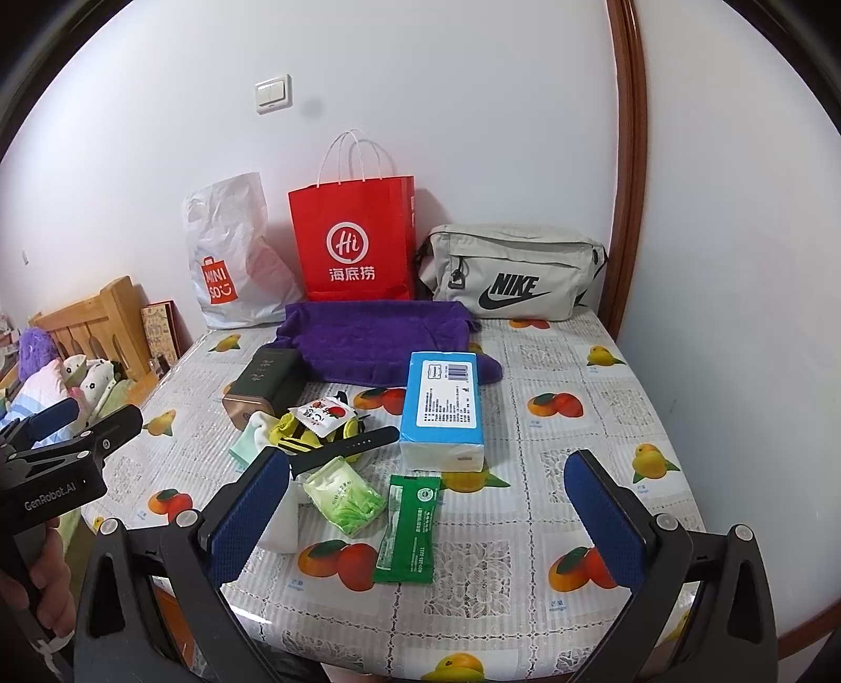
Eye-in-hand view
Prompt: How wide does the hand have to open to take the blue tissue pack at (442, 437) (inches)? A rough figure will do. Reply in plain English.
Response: The blue tissue pack at (442, 437) is approximately 3 in in width.

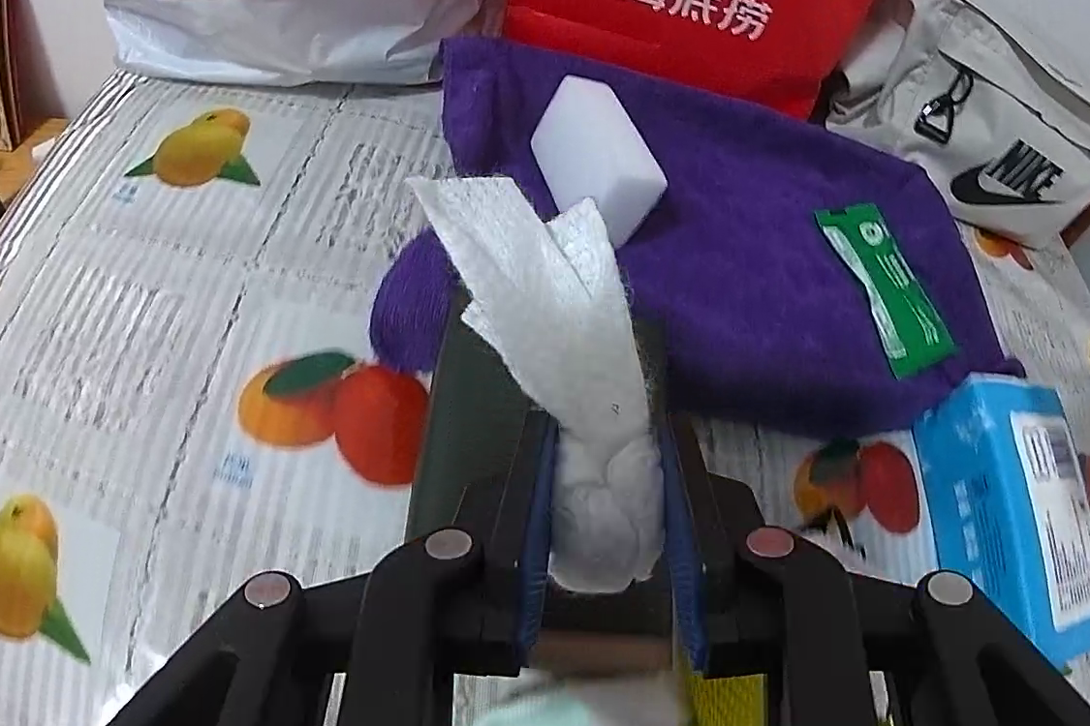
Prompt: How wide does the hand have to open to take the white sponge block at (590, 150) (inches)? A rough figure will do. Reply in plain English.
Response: The white sponge block at (590, 150) is approximately 2 in in width.

